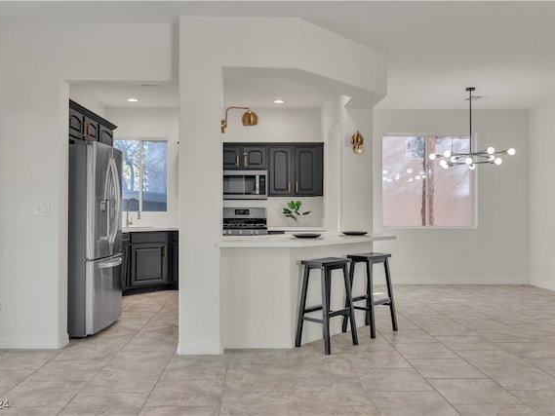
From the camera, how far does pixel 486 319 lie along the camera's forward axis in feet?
18.1

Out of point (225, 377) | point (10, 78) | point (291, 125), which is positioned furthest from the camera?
point (291, 125)

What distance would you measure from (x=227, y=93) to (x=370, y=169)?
2091mm

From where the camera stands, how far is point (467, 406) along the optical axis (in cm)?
303

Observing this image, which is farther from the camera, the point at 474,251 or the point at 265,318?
the point at 474,251

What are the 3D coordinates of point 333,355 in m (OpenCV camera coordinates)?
(0.42, 1.12, 4.10)

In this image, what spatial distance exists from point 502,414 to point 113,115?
261 inches

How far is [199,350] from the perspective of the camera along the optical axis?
13.5 feet

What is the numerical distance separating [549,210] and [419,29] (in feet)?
14.2

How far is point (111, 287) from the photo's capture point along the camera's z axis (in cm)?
496

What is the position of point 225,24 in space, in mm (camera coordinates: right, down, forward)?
(-406, -1438, 4196)

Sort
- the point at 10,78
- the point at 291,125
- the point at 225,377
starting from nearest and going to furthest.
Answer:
the point at 225,377, the point at 10,78, the point at 291,125

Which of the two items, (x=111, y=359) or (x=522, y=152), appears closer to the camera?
(x=111, y=359)

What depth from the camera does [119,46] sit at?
4376mm

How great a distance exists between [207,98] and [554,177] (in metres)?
5.51

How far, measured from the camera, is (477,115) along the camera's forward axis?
26.7 feet

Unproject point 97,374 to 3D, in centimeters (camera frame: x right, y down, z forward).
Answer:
(-121, 112, 357)

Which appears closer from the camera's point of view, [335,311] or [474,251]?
[335,311]

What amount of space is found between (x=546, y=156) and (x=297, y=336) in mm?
5283

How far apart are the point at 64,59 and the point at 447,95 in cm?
486

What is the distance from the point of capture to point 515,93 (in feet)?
22.8

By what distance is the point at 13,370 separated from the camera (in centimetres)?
363

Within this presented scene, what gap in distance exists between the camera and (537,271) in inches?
312
